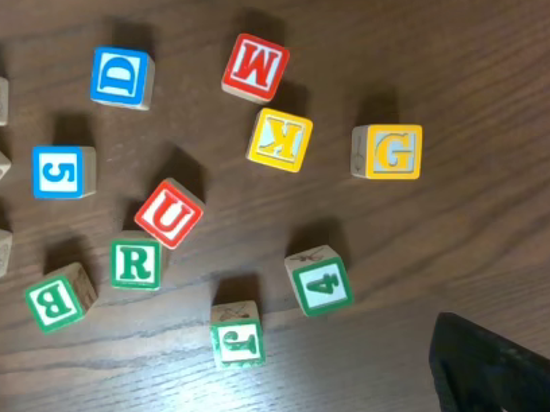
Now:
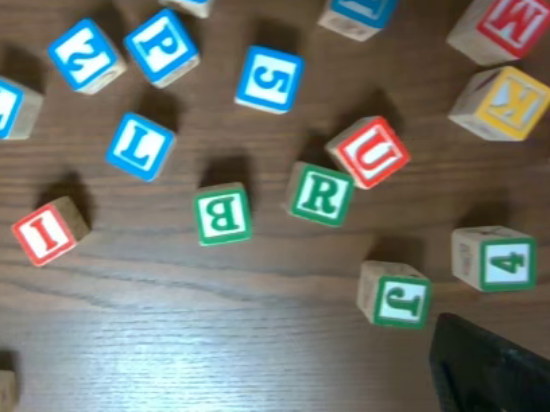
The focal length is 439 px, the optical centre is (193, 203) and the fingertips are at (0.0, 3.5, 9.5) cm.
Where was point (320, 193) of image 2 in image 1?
[132, 263]
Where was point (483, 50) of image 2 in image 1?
[246, 95]
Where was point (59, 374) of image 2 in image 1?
out of view
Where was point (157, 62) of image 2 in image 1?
out of view
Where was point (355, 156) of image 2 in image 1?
[153, 222]
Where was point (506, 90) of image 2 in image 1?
[269, 130]
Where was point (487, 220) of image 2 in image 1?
[311, 242]
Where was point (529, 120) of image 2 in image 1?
[298, 152]
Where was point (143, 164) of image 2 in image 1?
out of view
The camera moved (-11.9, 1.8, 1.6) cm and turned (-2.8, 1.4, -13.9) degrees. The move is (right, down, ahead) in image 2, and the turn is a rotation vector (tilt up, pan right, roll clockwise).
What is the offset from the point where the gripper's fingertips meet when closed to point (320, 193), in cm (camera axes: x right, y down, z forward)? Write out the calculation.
Match in image 1: (132, 263)
Lens distortion: small
Corrected for the turn = (132, 263) rotated by (2.8, -1.4, 13.9) degrees = (111, 224)
Disparity in x = 111 - 320 = -209 px
Pixels from centre = 111 - 193 = -82 px
Depth = (focal length * move right - pixels from centre * move ahead) / disparity = (439 * (-11.9) - (-82) * 1.6) / (-209) = (-5224.1 - (-131.2)) / (-209) = -5092.9 / (-209) = 24.4 cm
Right of the camera = (x - centre x) * depth / focal length = (320 - 193) * 24.4 / 439 = 7.1 cm
Down from the camera = (y - centre y) * depth / focal length = (193 - 203) * 24.4 / 439 = -0.6 cm
From the fingertips = (right, down, depth) - fingertips = (7.1, -0.6, 24.4) - (0.0, 3.5, 9.5) = (7.1, -4.1, 14.9) cm
Is that point where the fingertips would close? no
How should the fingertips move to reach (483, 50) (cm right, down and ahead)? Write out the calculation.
Match in image 1: (246, 95)
Lens distortion: small
Corrected for the turn = (246, 95) rotated by (2.8, -1.4, 13.9) degrees = (263, 87)
Disparity in x = 263 - 483 = -220 px
Pixels from centre = 263 - 193 = 70 px
Depth = (focal length * move right - pixels from centre * move ahead) / disparity = (439 * (-11.9) - 70 * 1.6) / (-220) = (-5224.1 - 112) / (-220) = -5336.1 / (-220) = 24.3 cm
Right of the camera: about 16.3 cm
Down from the camera: about -8.6 cm
From the fingertips = (right, down, depth) - fingertips = (16.3, -8.6, 24.3) - (0.0, 3.5, 9.5) = (16.3, -12.1, 14.8) cm
Is that point where the fingertips would close? no
